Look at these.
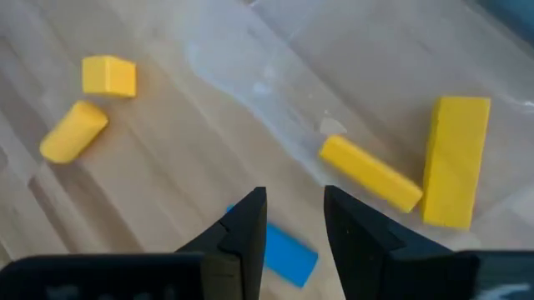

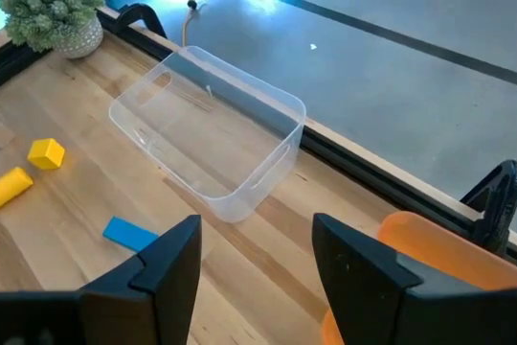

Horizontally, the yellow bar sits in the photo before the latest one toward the right.
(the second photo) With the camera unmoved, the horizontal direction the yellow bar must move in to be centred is right.
